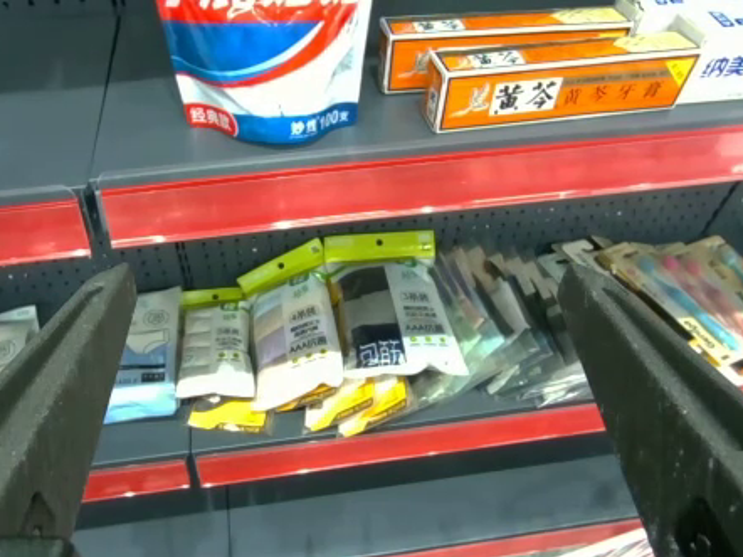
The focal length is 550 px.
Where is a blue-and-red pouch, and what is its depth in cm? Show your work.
Location: (263, 68)
Endpoints: (175, 73), (360, 73)
Size in pixels = 360 - 175 = 185 px
Actual size ≈ 12.3 cm
Distance = focal length · actual size / size in pixels = 550 · 12.3 / 185 = 36.6 cm
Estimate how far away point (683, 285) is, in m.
0.790
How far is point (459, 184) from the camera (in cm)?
37.1
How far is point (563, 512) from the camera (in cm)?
97.6
